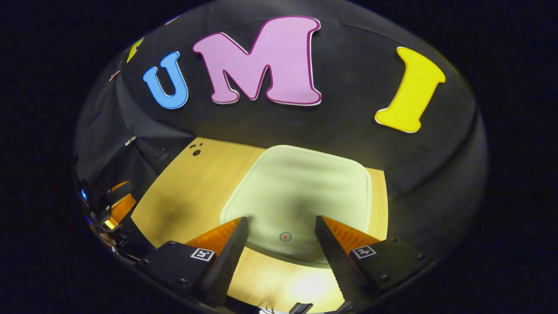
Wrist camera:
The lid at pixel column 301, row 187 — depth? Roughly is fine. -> 206 mm
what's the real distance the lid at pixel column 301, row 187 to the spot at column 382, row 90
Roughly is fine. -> 305 mm
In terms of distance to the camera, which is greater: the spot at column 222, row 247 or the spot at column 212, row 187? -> the spot at column 212, row 187
